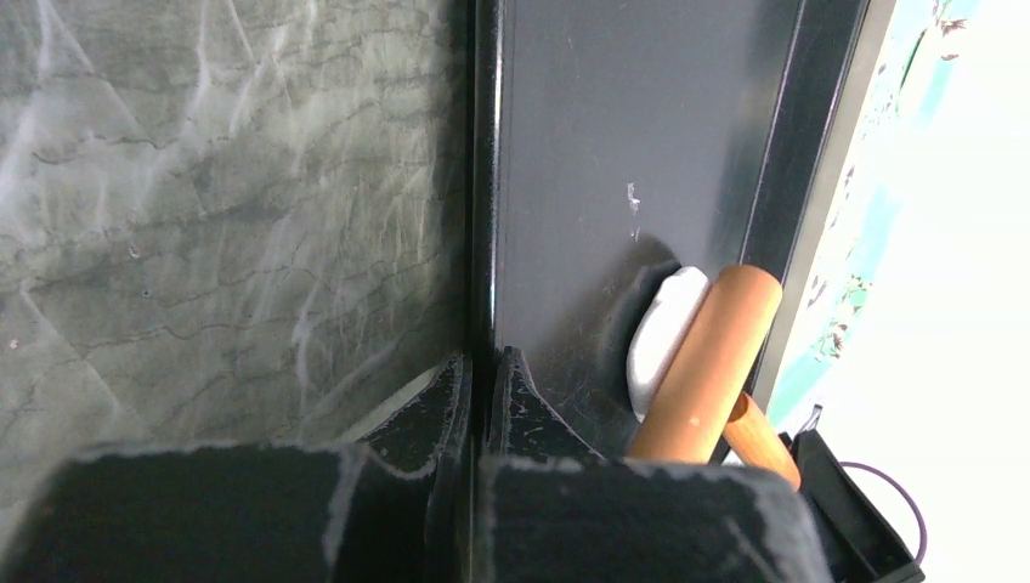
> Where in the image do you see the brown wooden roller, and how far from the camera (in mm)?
(705, 364), 225 millimeters
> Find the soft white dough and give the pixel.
(662, 334)
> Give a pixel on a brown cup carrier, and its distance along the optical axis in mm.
No brown cup carrier visible.
